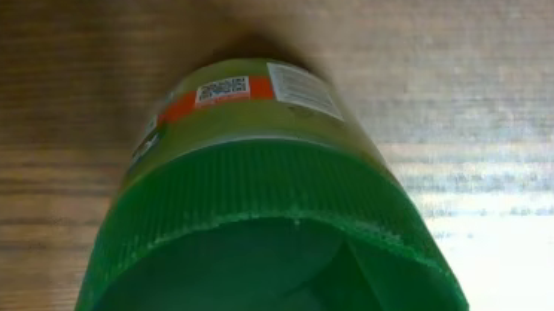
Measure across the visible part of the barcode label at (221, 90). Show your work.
Actual size: about 1.2 cm
Edge pixels: (197, 95), (249, 85)
Size in pixels = sqrt((249 - 197)^2 + (95 - 85)^2) = 53 px
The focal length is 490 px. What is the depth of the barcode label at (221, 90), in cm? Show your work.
Depth = focal length * actual size / size in pixels = 490 * 1.2 / 53 = 11.1 cm
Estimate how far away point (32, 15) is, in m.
0.128
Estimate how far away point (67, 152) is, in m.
0.147
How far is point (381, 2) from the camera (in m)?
0.131
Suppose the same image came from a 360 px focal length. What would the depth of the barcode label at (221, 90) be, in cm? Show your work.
Depth = focal length * actual size / size in pixels = 360 * 1.2 / 53 = 8.2 cm
